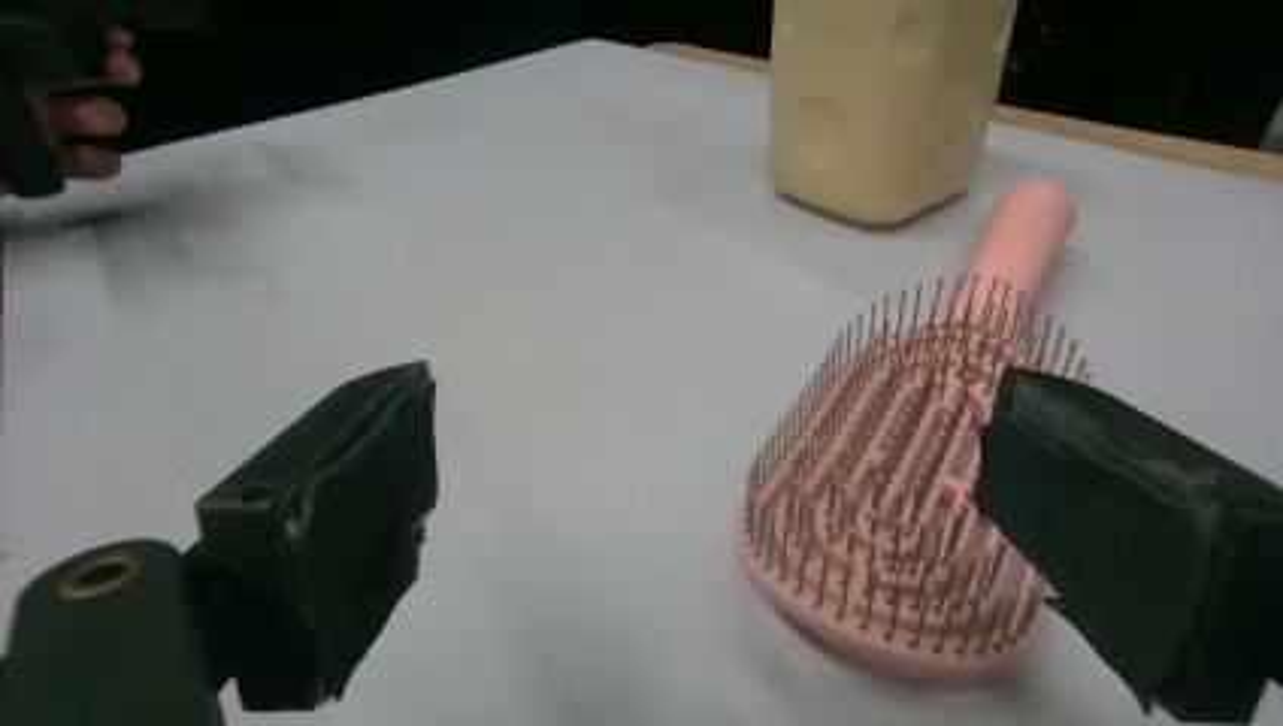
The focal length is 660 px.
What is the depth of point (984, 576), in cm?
15.2
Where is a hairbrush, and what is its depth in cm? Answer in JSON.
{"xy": [879, 564], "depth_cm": 15.6}
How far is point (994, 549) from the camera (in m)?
0.158
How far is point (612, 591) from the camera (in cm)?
16.6
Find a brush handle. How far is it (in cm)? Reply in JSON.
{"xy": [1036, 210], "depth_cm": 25.1}
